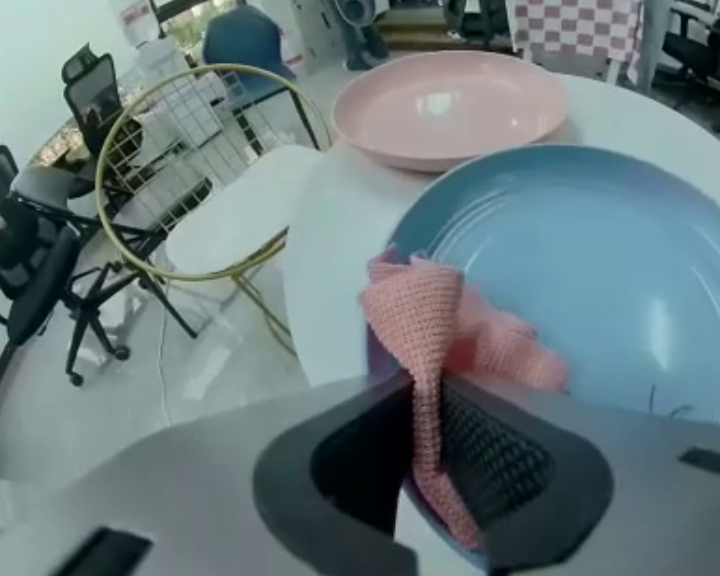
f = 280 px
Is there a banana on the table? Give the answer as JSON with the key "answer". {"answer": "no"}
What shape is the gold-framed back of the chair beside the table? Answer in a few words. Round, like a hoop
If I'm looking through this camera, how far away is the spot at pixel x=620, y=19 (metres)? 0.572 m, roughly.
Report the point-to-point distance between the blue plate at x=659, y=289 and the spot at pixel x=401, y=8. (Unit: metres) Approximately 3.816 m.
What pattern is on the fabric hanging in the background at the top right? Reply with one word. Checkered
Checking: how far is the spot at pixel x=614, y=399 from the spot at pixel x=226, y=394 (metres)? Roughly 1.122 m in a straight line.
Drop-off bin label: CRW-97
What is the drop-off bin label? The drop-off bin label is CRW-97.
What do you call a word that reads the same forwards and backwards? A word that reads the same in both directions is called a palindrome.
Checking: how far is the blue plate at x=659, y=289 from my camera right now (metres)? It's 0.122 m away.
